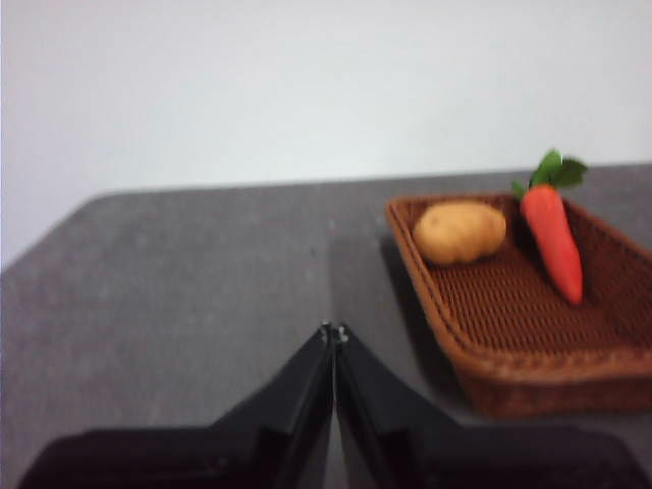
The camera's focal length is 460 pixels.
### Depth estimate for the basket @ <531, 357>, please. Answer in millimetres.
248 mm.

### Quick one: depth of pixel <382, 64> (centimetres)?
70 cm.

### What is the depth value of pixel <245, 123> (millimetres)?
717 mm.

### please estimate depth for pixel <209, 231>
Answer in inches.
23 in.

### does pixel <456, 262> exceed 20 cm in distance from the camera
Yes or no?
Yes.

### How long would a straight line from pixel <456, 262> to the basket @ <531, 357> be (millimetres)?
212 mm.

